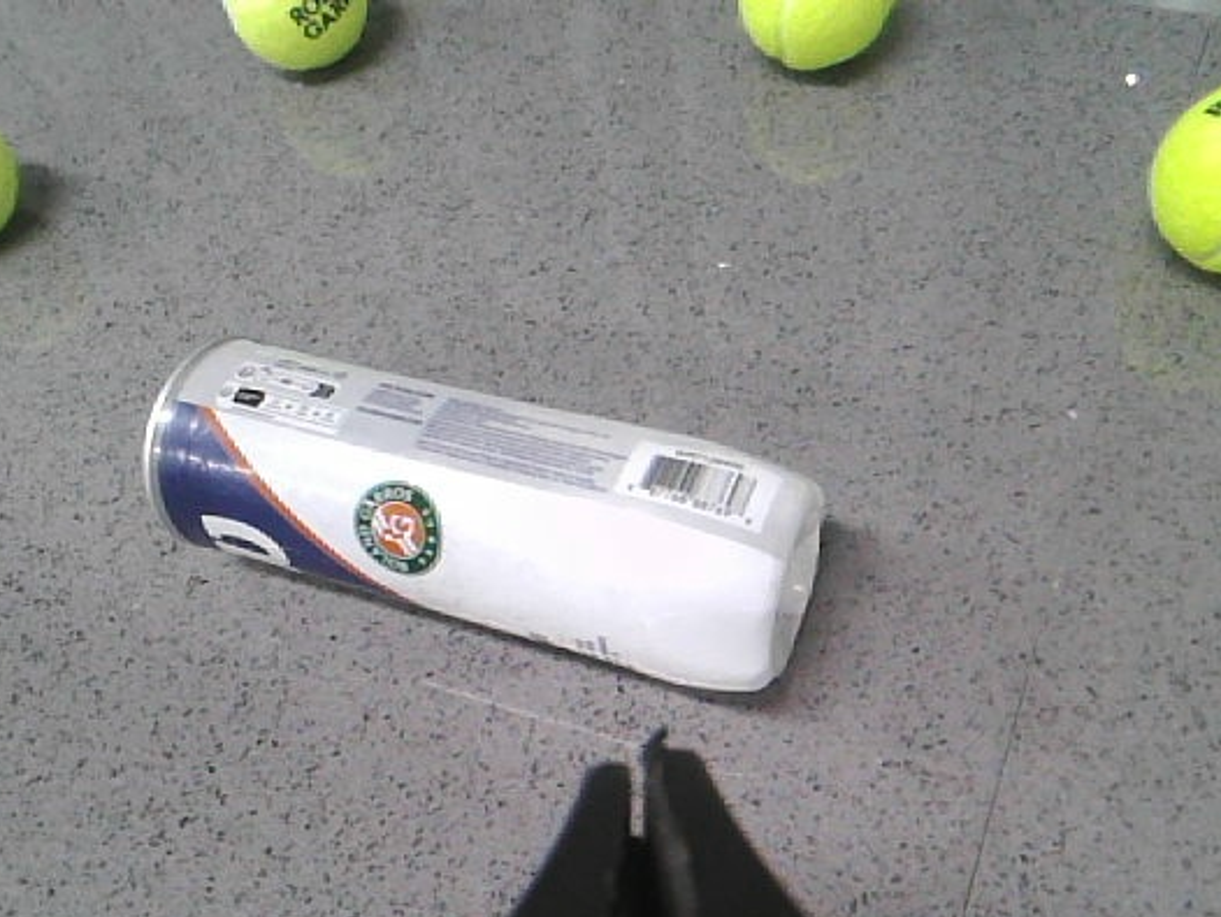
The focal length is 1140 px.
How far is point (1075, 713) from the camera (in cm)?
34.9
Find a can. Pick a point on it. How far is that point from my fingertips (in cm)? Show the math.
Where the fingertips would meet: at (653, 844), depth ~ 11.7 cm
Can: at (648, 551), depth ~ 31.5 cm
Ahead = object depth - fingertip depth = 31.5 - 11.7 = 19.8 cm
Right of the fingertips ~ 0.4 cm
Down from the fingertips ~ -2.6 cm
Straight-line distance = sqrt(ahead**2 + right**2 + down**2) = sqrt(19.8**2 + 0.4**2 + (-2.6)**2) = 20.0 cm
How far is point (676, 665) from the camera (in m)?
0.324
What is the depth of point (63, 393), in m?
0.475
